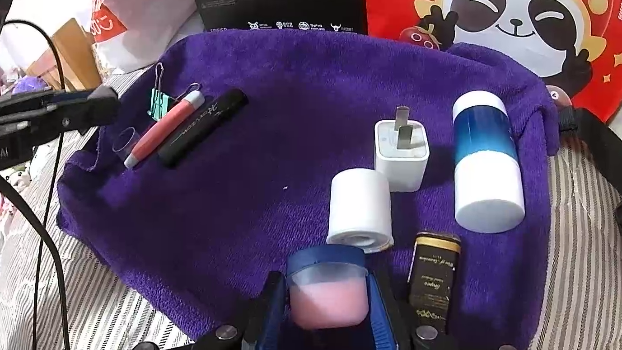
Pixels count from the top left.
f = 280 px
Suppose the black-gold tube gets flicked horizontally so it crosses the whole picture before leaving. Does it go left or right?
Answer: left
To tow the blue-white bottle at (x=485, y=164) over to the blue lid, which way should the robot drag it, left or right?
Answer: left
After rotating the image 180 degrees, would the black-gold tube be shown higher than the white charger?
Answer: yes
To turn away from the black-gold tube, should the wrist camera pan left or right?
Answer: left
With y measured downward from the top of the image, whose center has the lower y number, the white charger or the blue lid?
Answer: the white charger
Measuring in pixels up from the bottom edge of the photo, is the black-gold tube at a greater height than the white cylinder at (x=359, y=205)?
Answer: no
